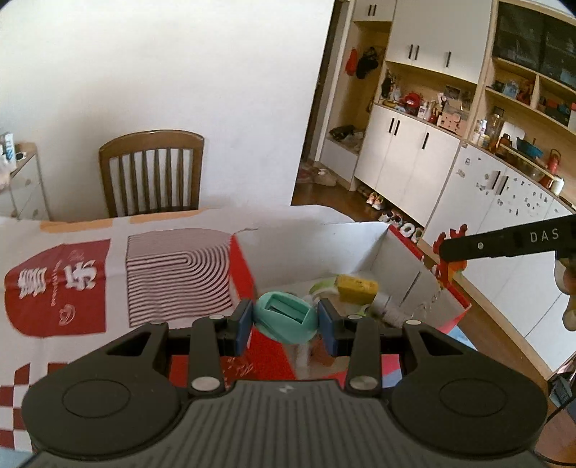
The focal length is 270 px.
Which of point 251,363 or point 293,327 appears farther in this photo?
point 251,363

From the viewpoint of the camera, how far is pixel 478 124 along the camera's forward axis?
152.4 cm

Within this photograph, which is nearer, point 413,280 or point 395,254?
point 413,280

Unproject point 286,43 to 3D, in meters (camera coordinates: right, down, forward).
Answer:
(0.003, -0.883, 0.979)

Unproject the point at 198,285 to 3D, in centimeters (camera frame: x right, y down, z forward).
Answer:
(-13.4, 7.1, 39.6)

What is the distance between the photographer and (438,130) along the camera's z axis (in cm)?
175.8

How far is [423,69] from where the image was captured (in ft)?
5.69

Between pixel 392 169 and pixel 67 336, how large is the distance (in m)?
2.49

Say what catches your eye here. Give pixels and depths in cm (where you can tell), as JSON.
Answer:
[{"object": "yellow block", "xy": [356, 286], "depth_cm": 41.8}, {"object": "red toy", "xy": [442, 272]}, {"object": "wooden chair", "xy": [153, 172], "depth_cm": 106.3}]

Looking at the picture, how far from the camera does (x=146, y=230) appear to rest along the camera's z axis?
0.48 m

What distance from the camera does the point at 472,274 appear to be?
65.68 inches

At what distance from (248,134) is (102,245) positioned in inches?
36.56

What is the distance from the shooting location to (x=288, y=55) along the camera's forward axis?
1.02 meters

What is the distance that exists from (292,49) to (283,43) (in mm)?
54

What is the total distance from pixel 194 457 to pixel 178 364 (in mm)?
288

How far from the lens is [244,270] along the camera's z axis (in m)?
0.30

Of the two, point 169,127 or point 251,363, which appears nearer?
point 251,363

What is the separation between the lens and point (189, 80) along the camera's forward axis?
916 mm
